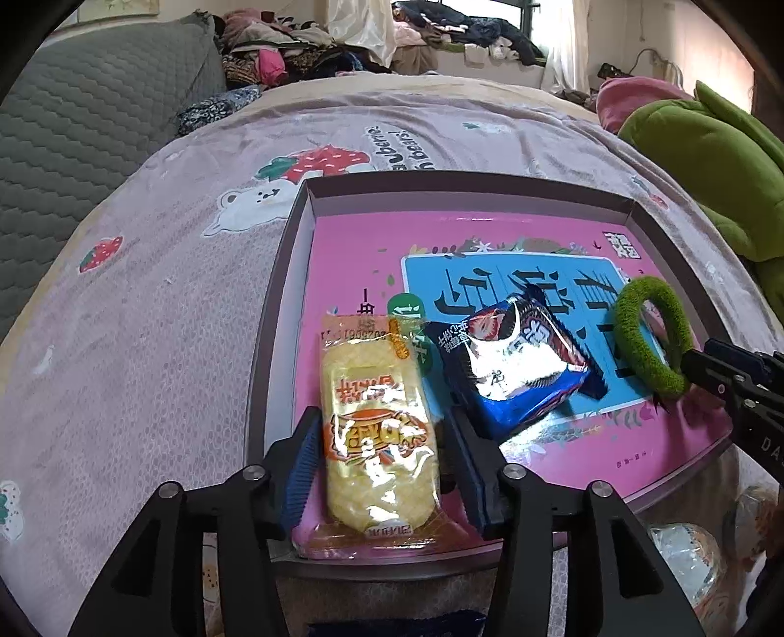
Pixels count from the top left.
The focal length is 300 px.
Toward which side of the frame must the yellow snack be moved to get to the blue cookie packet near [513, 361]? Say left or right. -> Right.
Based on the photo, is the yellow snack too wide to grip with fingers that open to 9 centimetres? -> No.
